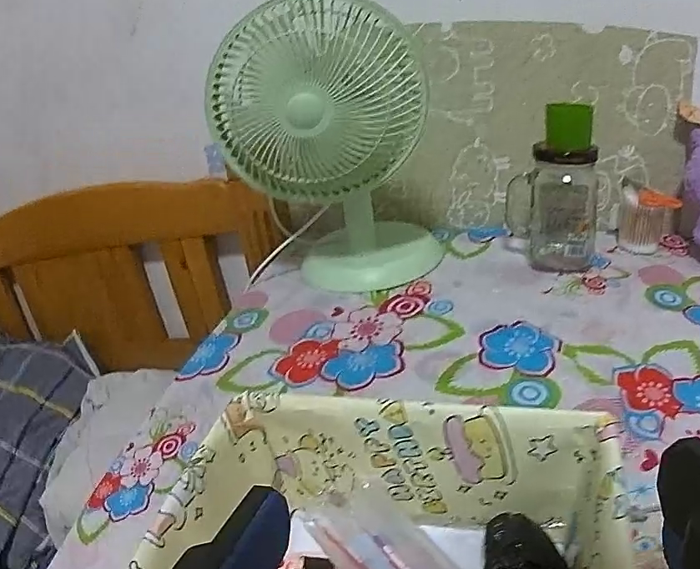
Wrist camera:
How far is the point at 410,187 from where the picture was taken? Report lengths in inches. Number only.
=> 27.6
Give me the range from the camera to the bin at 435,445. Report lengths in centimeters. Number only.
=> 24.0
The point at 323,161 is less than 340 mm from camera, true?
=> No
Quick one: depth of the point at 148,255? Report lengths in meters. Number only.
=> 0.855
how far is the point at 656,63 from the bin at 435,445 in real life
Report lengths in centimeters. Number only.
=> 57.4
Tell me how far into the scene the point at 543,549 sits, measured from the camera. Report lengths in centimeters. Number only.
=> 19.8
